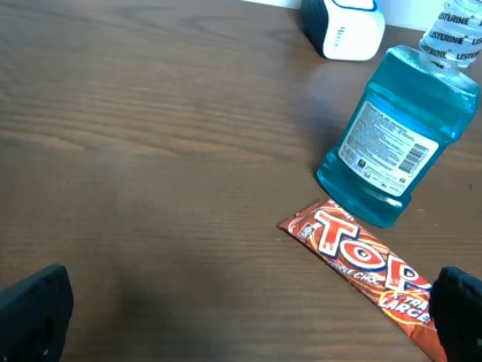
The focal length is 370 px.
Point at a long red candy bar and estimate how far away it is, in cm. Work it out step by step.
Location: (324, 228)
Opposite edges: (362, 293), (395, 254)
Apparent span = √((395 - 362)² + (293 - 254)²) = 51 px
True span ≈ 3.7 cm
Depth = focal length × true span / apparent span = 370 × 3.7 / 51 = 26.8 cm
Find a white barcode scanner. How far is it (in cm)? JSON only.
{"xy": [342, 16], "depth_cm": 46.6}
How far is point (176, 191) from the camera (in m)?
0.29
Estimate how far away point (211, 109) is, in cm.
37.4
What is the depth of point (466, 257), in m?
0.31
